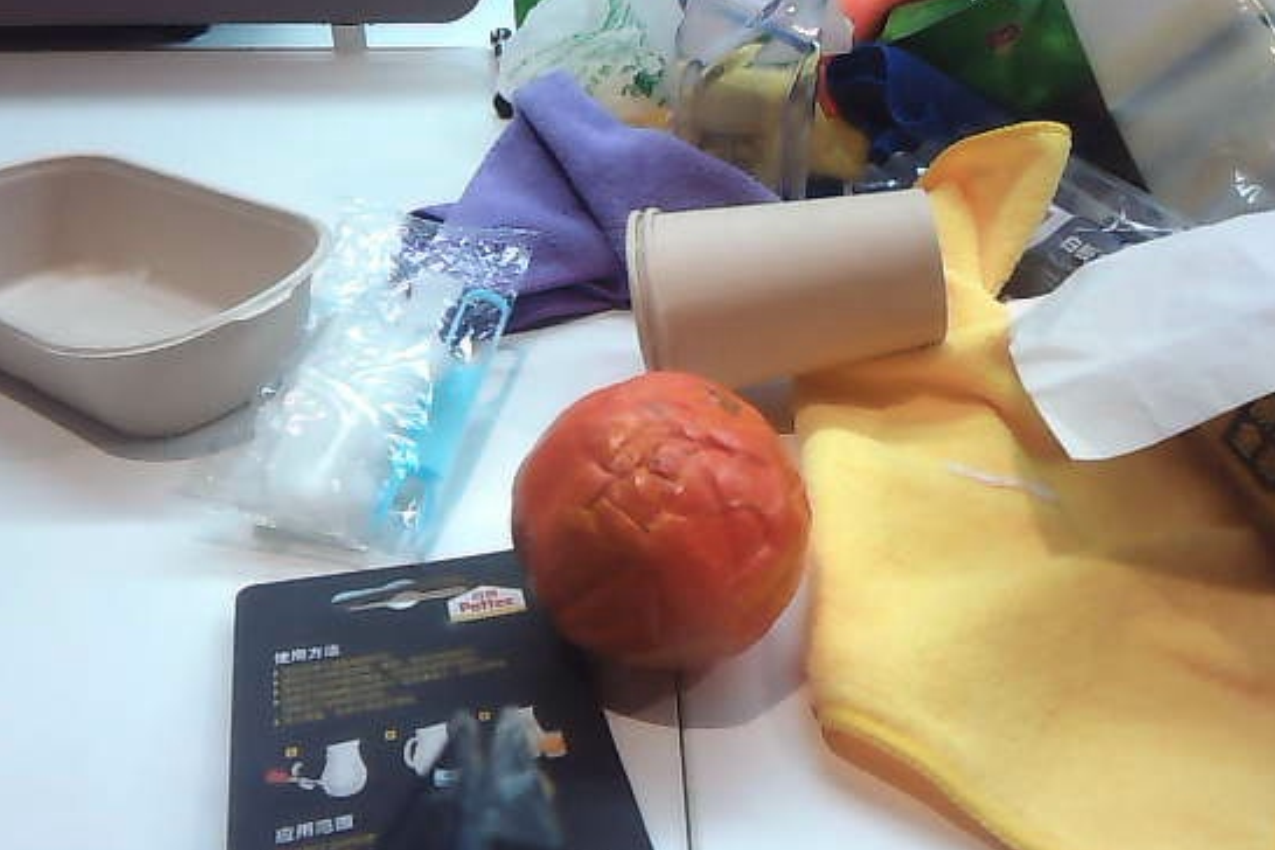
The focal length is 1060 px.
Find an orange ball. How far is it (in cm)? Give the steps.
Pixel: (659, 498)
Edge pixels: (603, 389), (722, 657)
Size in the image = sqrt((722 - 603)**2 + (657 - 389)**2) = 293 px
Real size ~ 7.2 cm
Depth = focal length * real size / size in the image = 1060 * 7.2 / 293 = 26.0 cm
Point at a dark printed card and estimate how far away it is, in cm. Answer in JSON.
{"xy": [358, 662], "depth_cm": 27.8}
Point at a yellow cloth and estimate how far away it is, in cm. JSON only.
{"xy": [1070, 650], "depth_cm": 27.8}
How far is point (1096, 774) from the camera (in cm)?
25.2
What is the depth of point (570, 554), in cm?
25.2
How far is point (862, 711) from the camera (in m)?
0.26
